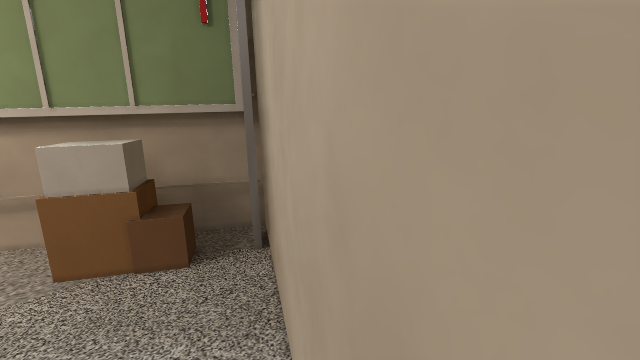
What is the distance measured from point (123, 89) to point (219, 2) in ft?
2.671

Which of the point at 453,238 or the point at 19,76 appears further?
the point at 19,76

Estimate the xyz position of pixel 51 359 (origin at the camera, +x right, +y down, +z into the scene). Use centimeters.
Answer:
(-94.6, 63.3, 112.1)

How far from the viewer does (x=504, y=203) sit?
0.413 feet

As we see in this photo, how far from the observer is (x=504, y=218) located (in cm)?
12.6

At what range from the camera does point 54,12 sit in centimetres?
183.5

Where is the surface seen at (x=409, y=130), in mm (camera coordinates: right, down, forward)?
(55, -30, 195)

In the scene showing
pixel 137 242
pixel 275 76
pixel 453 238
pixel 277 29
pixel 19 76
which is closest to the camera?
pixel 453 238

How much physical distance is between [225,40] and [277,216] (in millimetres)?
1398

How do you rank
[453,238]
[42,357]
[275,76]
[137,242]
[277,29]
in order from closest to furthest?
1. [453,238]
2. [277,29]
3. [275,76]
4. [42,357]
5. [137,242]

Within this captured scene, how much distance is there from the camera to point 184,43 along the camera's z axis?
201.5 cm

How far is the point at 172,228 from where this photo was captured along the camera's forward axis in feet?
5.625

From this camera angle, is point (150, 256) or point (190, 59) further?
point (190, 59)

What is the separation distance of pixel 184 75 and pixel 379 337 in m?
2.163

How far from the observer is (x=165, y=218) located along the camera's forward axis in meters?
1.696

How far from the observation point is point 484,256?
5.47 inches

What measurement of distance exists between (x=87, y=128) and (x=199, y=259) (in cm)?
113.5

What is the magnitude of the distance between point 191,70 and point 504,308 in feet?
7.408

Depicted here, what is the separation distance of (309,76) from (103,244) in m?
1.709

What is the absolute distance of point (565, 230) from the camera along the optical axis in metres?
0.102

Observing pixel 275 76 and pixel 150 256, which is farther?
pixel 150 256

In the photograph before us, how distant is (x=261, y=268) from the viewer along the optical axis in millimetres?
1741

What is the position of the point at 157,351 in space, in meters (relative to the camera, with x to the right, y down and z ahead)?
(-0.585, 0.617, 1.145)
